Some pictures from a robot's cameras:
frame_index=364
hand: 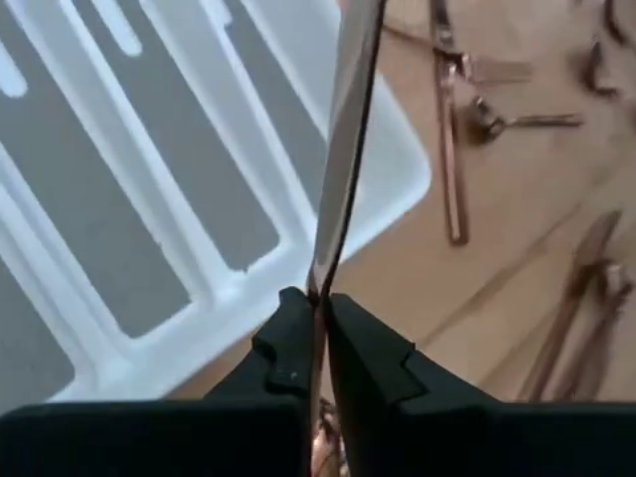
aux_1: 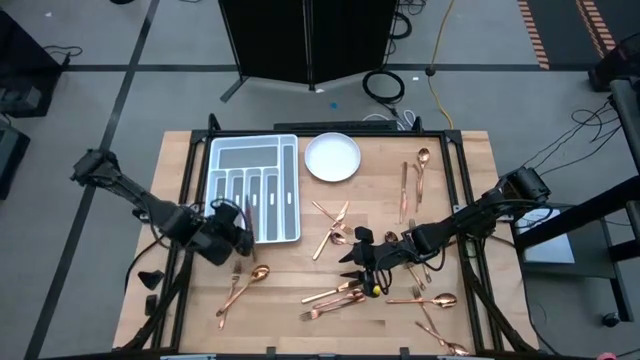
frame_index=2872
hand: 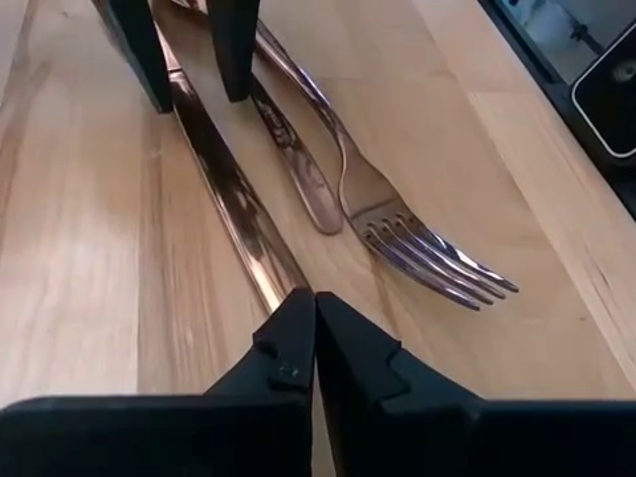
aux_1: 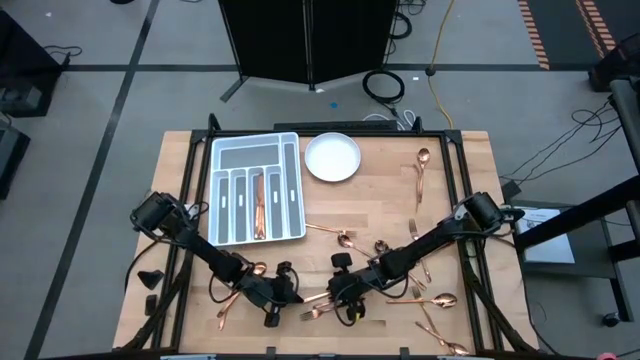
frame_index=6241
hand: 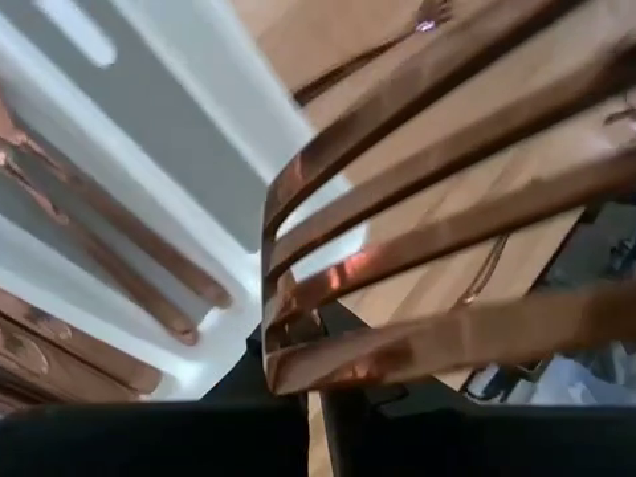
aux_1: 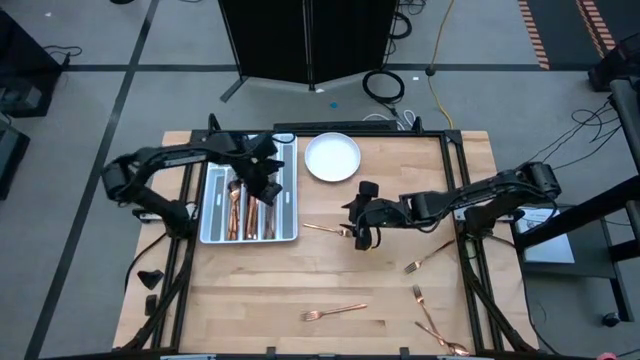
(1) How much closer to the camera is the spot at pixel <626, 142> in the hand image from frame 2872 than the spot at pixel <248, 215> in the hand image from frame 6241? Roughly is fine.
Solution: 56 mm
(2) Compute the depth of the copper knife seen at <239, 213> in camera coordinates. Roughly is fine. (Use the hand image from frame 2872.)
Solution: 134 mm
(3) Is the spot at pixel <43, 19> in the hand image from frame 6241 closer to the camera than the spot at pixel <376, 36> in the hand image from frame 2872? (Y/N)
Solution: Y
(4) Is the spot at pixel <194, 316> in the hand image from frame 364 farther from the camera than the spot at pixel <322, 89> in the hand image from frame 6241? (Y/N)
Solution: N
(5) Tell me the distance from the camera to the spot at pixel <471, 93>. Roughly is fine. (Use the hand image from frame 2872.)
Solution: 202 mm
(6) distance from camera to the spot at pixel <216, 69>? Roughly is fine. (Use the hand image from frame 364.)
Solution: 231 mm
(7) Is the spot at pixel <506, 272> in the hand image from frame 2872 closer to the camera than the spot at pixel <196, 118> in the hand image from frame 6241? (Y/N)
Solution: Y
